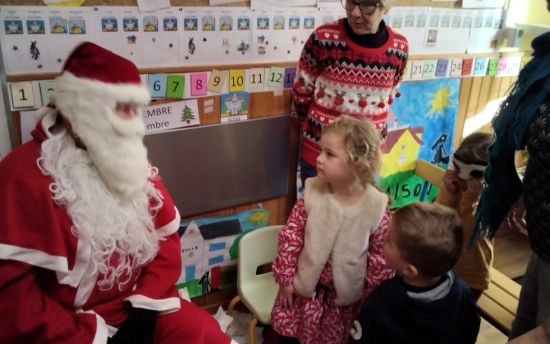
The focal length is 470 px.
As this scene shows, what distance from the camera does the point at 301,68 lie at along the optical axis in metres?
1.77

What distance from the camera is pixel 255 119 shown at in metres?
1.87

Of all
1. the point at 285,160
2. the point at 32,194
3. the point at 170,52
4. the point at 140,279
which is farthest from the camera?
the point at 285,160

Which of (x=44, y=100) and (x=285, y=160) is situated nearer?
(x=44, y=100)

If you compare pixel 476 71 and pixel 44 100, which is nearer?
pixel 44 100

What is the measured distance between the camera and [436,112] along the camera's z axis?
7.77 feet

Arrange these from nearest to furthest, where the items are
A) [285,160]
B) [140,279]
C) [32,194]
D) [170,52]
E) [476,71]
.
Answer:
[32,194], [140,279], [170,52], [285,160], [476,71]

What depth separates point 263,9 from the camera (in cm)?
175

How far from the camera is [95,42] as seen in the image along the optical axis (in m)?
1.51

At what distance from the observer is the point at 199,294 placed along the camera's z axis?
2.06 meters

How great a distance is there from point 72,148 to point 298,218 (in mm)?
685

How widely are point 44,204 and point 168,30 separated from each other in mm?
769

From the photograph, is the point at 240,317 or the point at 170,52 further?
the point at 240,317

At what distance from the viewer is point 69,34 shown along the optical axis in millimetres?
1461

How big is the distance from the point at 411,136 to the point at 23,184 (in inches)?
70.5

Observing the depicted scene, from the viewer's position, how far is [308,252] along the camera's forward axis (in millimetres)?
1430

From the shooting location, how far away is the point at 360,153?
4.47 ft

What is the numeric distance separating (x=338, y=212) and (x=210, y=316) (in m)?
0.51

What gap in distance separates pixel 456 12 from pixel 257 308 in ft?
5.37

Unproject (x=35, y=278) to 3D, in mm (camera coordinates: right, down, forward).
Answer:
(-589, 260, 1149)

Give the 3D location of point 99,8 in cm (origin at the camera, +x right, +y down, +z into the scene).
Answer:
(-56, -51, 148)

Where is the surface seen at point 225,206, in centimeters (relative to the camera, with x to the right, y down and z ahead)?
(-20, 14, 194)

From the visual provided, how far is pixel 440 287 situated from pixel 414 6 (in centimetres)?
138
